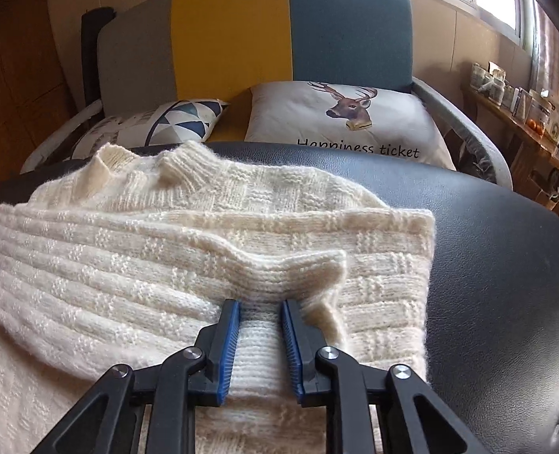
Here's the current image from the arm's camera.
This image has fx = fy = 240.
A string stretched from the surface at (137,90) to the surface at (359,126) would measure 73.9 cm.
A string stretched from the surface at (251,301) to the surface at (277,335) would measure 2.4 cm.
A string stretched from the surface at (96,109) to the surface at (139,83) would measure 24.2 cm.
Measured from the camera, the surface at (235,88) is 65.4 cm away.
